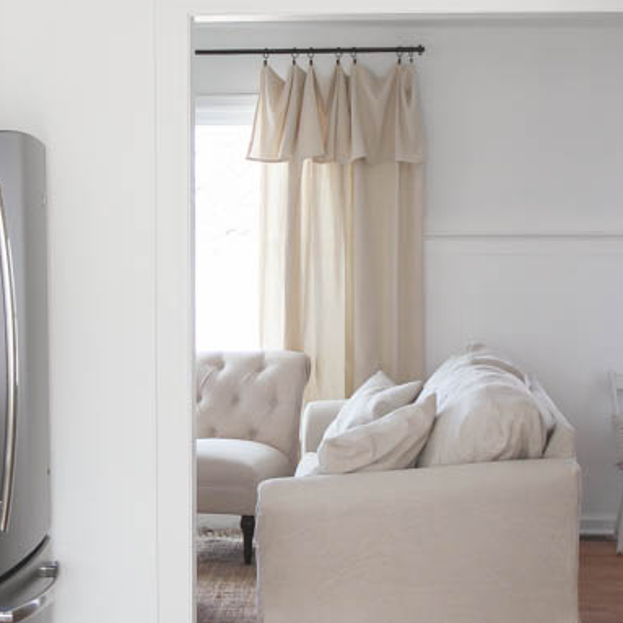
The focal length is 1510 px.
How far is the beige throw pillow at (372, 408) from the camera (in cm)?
570.3
